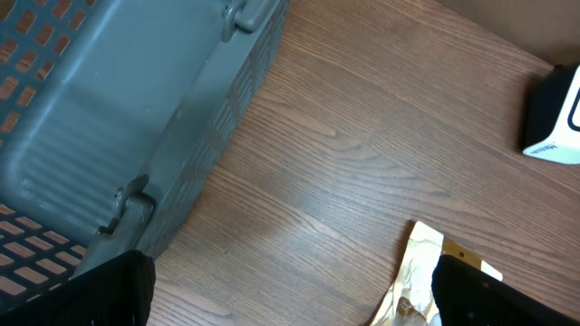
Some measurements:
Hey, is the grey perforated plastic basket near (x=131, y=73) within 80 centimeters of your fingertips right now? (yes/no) Yes
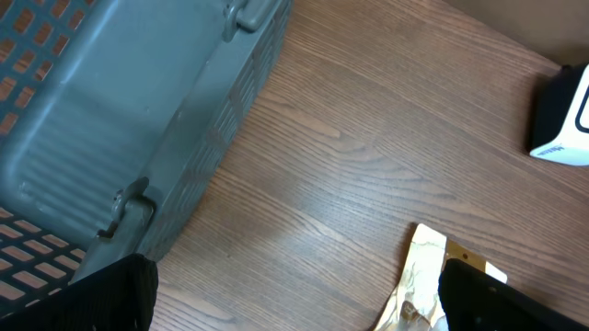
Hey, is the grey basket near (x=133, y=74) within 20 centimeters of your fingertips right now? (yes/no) No
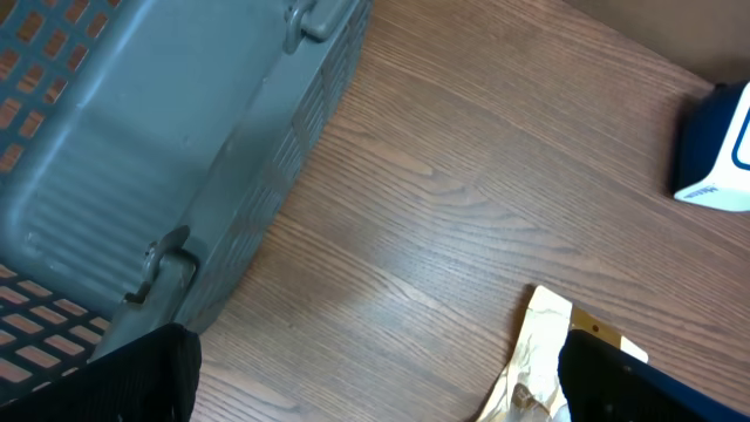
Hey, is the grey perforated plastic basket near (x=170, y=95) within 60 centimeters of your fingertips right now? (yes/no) Yes
